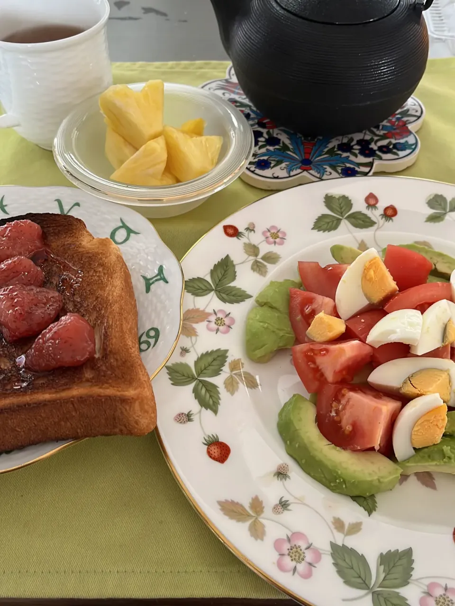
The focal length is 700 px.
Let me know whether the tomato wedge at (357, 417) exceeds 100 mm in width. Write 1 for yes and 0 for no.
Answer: 0
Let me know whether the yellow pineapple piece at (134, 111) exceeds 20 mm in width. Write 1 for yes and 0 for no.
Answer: 1
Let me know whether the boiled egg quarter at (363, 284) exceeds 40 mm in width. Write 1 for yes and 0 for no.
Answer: 0
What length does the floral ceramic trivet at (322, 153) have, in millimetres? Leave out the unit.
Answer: 168
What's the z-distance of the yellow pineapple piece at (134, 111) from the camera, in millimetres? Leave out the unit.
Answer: 453
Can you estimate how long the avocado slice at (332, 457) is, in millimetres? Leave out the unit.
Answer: 69
